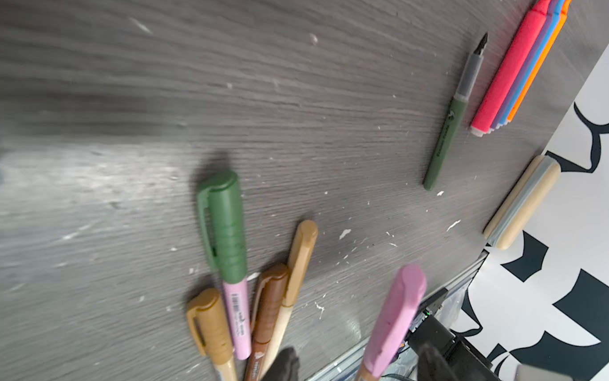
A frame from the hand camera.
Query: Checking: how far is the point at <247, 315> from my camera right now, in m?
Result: About 0.184 meters.
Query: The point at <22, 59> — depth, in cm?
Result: About 8.8 centimeters.
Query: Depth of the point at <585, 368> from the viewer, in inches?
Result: About 20.5 inches.
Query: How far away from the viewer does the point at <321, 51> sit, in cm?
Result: About 13.3 centimeters.
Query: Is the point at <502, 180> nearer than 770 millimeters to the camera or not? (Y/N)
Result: Y.
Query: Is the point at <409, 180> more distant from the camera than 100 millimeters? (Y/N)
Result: Y.
